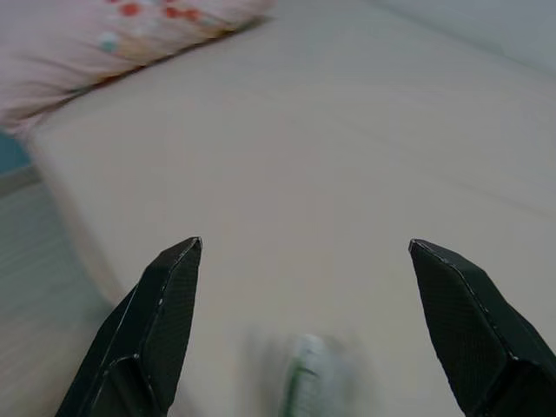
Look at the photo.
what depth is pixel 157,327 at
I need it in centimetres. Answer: 7.4
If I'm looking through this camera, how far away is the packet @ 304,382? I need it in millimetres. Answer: 322
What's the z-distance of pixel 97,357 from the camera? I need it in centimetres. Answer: 6.6
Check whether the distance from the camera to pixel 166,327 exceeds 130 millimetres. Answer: nope
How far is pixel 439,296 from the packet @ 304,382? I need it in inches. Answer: 10.6
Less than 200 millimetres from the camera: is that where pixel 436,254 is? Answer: yep
